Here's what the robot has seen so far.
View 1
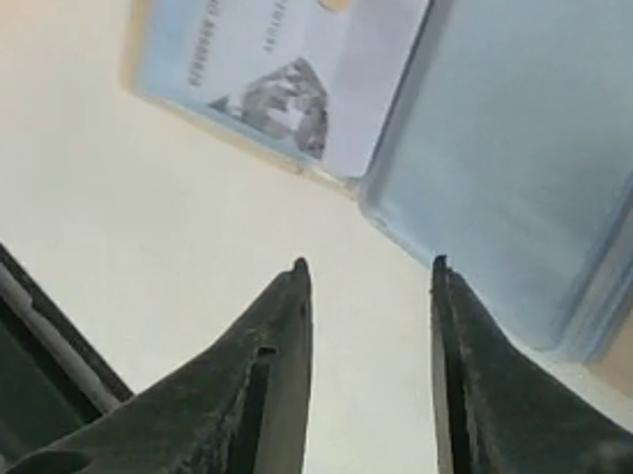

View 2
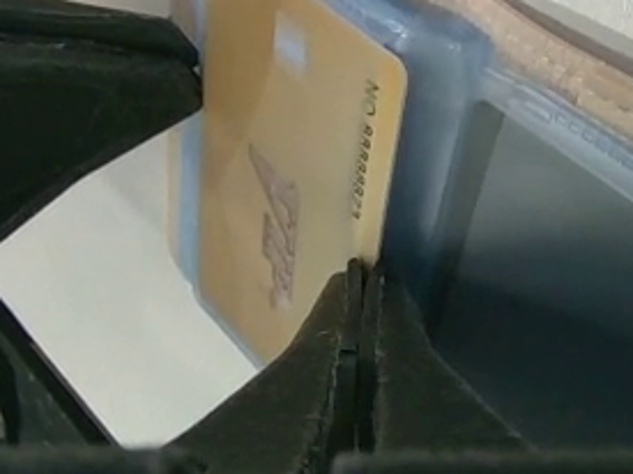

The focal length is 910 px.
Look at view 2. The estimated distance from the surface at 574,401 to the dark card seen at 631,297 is 2.1 cm.
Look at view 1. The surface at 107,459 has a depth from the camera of 8.1 cm.
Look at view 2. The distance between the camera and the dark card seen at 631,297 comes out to 11.2 cm.
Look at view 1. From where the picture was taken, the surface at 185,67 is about 26.4 cm away.
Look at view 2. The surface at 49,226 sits 31.4 cm from the camera.
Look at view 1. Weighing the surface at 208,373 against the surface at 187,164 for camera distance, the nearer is the surface at 208,373.
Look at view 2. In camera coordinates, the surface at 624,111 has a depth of 10.6 cm.
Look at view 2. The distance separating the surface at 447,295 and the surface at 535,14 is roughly 4.6 cm.
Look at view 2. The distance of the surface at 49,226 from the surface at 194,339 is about 9.2 cm.
